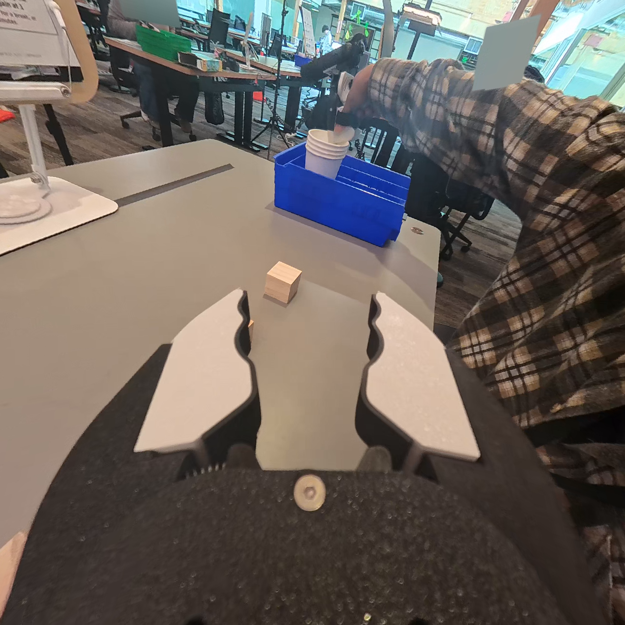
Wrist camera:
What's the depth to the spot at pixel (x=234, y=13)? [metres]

4.915 m, roughly.

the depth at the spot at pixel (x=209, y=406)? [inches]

Somewhere near 2.7 in.

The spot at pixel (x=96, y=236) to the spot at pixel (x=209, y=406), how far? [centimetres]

It's about 46.8 cm.

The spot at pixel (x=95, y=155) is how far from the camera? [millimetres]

Depth: 2129 mm.

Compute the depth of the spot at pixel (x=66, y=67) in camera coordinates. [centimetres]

The depth is 35.4 cm.

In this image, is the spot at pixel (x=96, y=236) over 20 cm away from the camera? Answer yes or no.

Yes.

